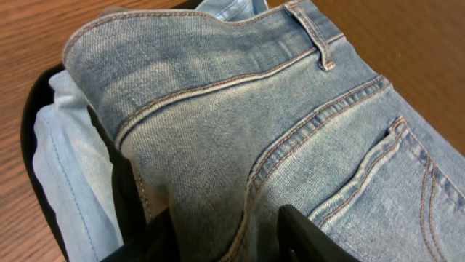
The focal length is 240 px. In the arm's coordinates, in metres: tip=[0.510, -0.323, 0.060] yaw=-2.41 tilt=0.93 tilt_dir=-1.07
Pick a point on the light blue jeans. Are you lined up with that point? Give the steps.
Light blue jeans: pixel (256, 122)
Spot straight below the gripper: (229, 216)
Error right in the image ≈ 0.009 m
Error up in the image ≈ 0.040 m
Image right, in the arm's axes = (cos(yaw), sin(yaw)) = (cos(-2.41), sin(-2.41)) = (-0.744, -0.668)
Image up, in the arm's axes = (-sin(yaw), cos(yaw)) = (0.668, -0.744)
Move = error right * image right + error up * image up = 0.009 * (-0.744, -0.668) + 0.040 * (0.668, -0.744) = (0.020, -0.036) m
Target = tip + move = (0.510, -0.323) + (0.020, -0.036) = (0.530, -0.359) m
Length of the move = sqrt(0.020^2 + (-0.036)^2) = 0.041 m
Lined up (within 0.02 m)? 0.041 >= 0.02, so no
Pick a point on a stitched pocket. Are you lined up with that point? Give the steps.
Stitched pocket: pixel (391, 217)
Spot straight below the gripper: (229, 216)
Error right in the image ≈ 0.095 m
Error up in the image ≈ 0.004 m
Image right, in the arm's axes = (cos(yaw), sin(yaw)) = (cos(-2.41), sin(-2.41)) = (-0.744, -0.668)
Image up, in the arm's axes = (-sin(yaw), cos(yaw)) = (0.668, -0.744)
Move = error right * image right + error up * image up = 0.095 * (-0.744, -0.668) + 0.004 * (0.668, -0.744) = (-0.068, -0.066) m
Target = tip + move = (0.510, -0.323) + (-0.068, -0.066) = (0.442, -0.389) m
Length of the move = sqrt((-0.068)^2 + (-0.066)^2) = 0.095 m
Lined up (within 0.02 m)? 0.095 >= 0.02, so no
